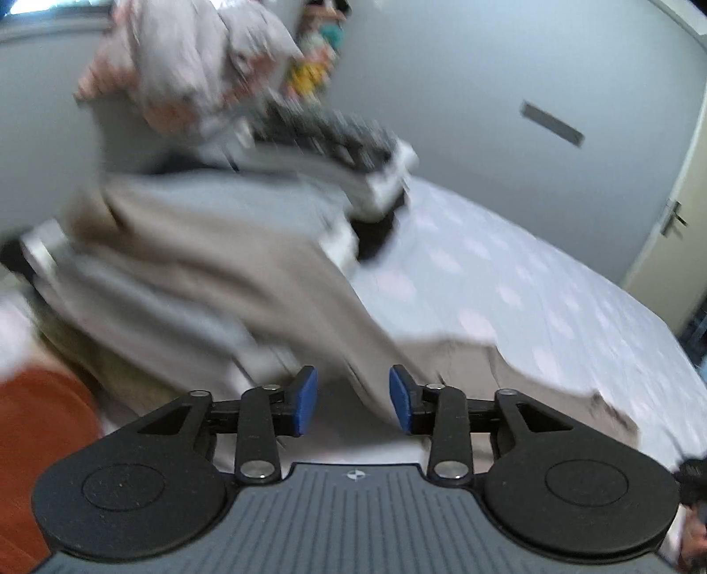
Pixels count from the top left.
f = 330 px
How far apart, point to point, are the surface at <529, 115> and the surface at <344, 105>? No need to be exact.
Measured point to point, the surface at <529, 115> and the surface at <344, 105> are 120 centimeters apart.
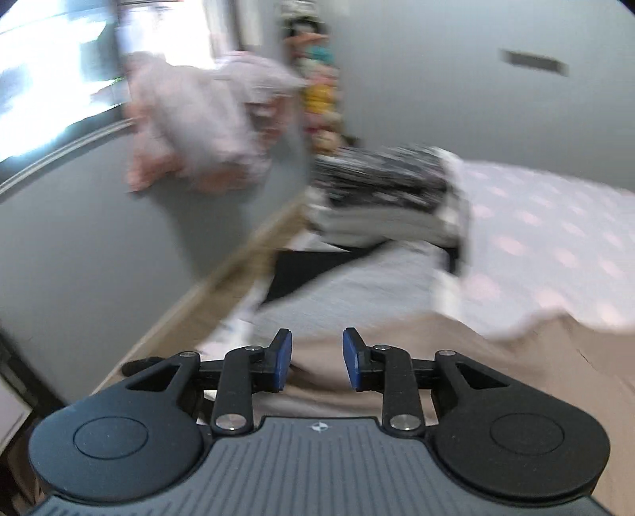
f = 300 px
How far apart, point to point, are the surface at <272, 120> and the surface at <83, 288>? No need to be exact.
Measured point to point, the surface at <272, 120> and the surface at <83, 288> are 129 centimeters apart.
